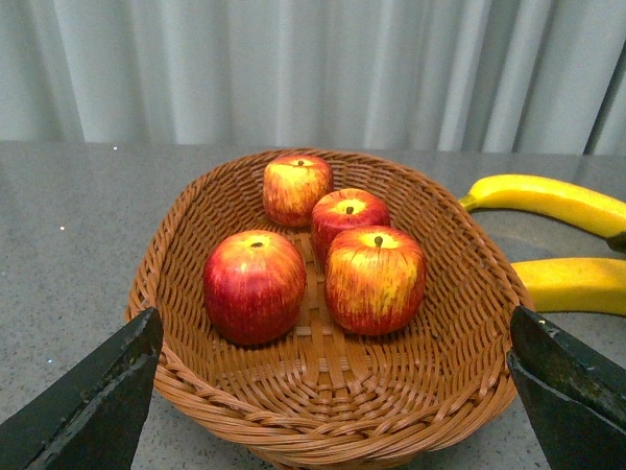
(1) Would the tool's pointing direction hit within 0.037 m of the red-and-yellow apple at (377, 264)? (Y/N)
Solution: N
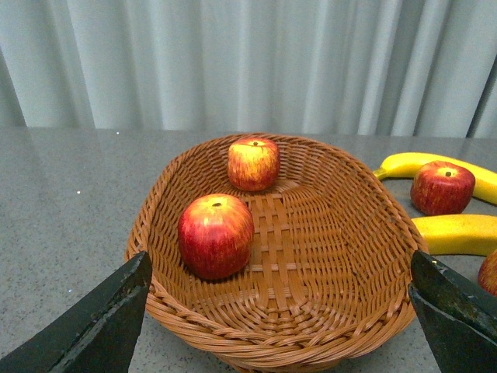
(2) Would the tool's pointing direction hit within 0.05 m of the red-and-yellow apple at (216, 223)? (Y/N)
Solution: N
